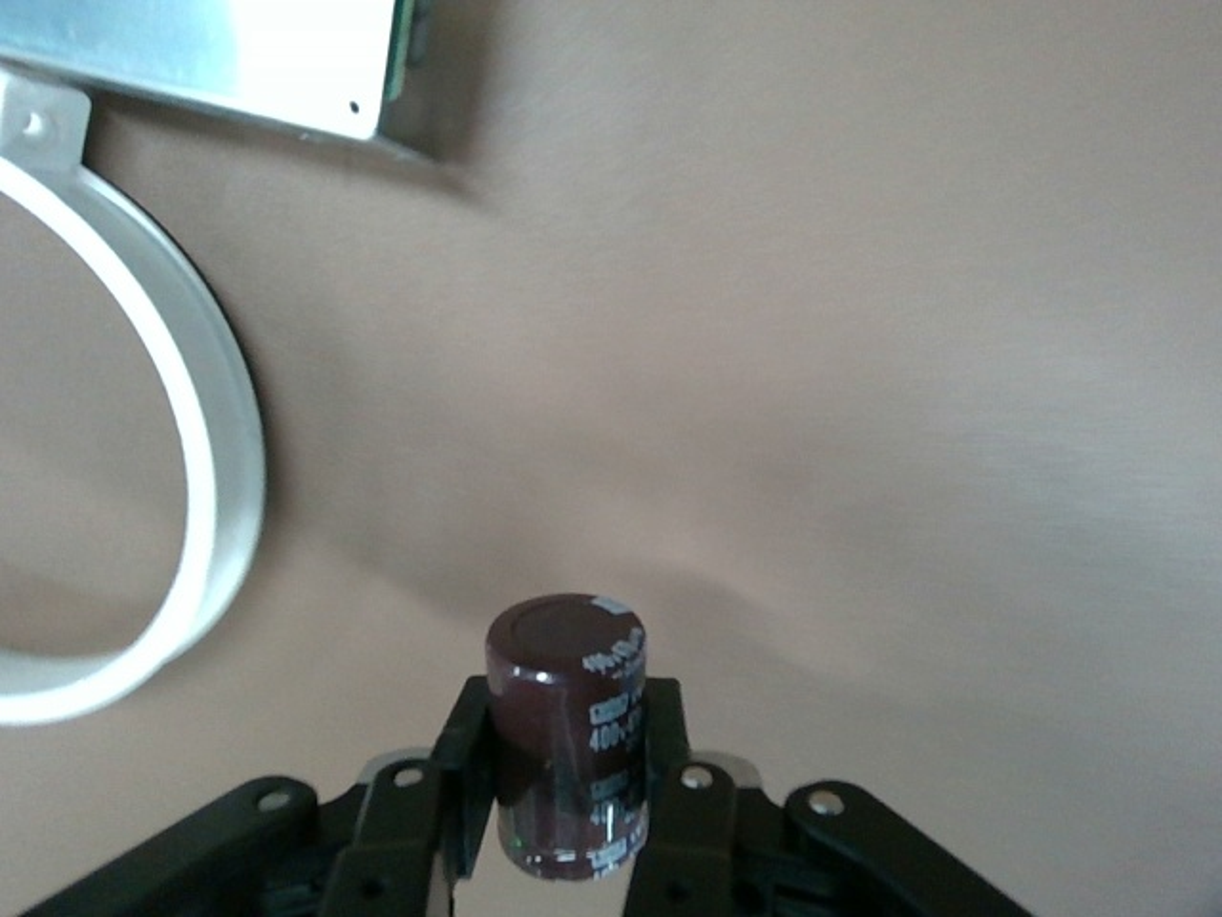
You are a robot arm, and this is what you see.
Width-wise, the dark brown electrolytic capacitor at pixel x=566, y=736 comes in at three centimetres.
Along its longest axis, the dark brown electrolytic capacitor at pixel x=566, y=736 measures five centimetres.
The dark brown electrolytic capacitor at pixel x=566, y=736 sits thirteen centimetres from the camera.
